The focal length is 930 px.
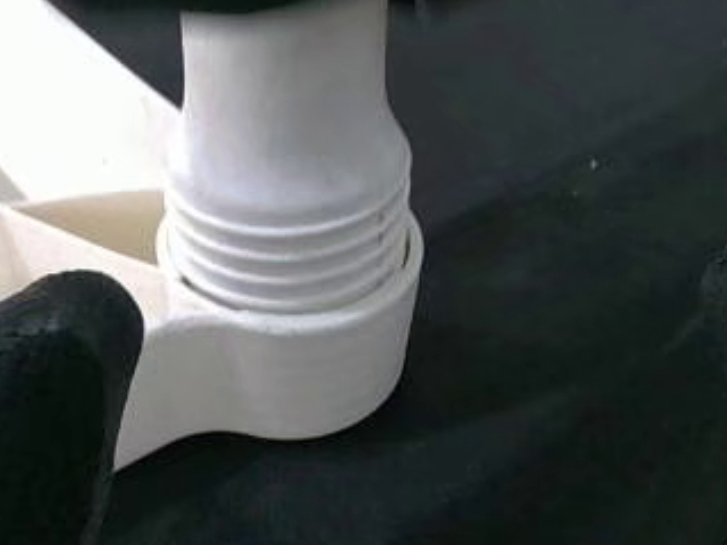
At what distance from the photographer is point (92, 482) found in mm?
87

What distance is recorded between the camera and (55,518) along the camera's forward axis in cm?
7.9

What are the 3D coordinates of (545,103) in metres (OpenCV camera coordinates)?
(0.066, -0.061, 0.334)

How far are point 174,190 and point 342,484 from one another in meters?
0.072

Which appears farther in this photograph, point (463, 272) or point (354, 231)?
point (463, 272)

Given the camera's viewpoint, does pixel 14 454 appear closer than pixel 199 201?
Yes

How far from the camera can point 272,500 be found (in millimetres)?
199

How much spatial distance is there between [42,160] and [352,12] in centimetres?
12.4

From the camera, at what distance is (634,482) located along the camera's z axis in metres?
0.228

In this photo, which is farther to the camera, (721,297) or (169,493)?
(169,493)

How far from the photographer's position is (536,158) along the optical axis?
0.304 m

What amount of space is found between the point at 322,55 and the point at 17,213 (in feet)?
0.268

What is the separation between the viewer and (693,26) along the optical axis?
0.395 metres

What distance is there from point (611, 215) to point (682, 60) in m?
0.122

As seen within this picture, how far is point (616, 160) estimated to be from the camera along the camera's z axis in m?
0.306

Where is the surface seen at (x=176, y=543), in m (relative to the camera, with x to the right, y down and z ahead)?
(-0.037, 0.054, 0.191)

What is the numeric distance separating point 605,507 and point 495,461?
33 millimetres

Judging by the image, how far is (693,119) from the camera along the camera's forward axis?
0.330 m

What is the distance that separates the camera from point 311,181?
18.1cm

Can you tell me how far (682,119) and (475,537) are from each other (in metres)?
0.192

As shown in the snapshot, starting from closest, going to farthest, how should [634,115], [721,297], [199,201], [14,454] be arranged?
1. [14,454]
2. [721,297]
3. [199,201]
4. [634,115]

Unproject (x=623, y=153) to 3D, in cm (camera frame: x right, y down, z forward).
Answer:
(8.7, -4.0, 30.9)

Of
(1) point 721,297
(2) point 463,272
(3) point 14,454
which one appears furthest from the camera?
(2) point 463,272
